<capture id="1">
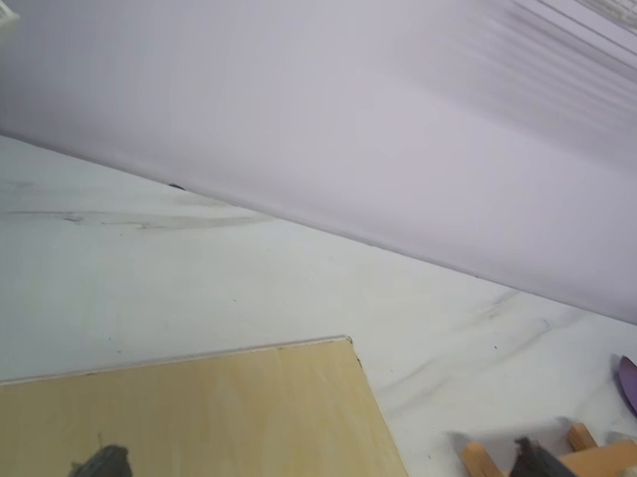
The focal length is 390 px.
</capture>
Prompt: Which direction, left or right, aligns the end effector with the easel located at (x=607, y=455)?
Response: right

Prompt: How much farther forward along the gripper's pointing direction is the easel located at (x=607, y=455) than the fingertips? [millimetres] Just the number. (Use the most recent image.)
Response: 181

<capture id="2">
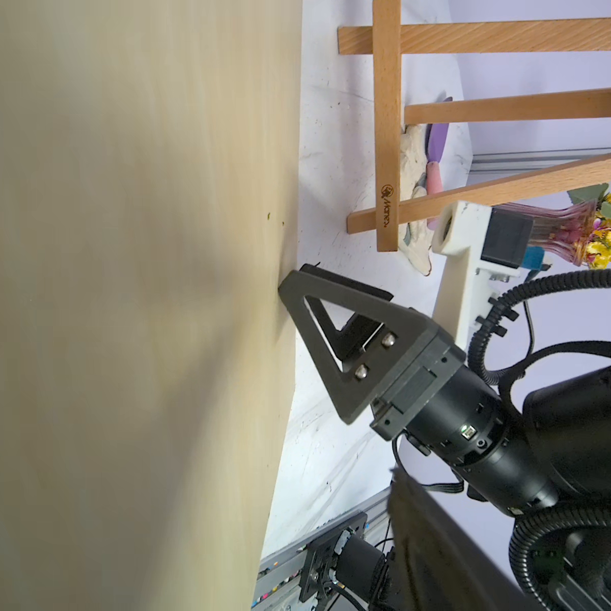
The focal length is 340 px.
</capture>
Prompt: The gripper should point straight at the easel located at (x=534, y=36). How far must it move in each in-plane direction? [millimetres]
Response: right by 203, up by 140

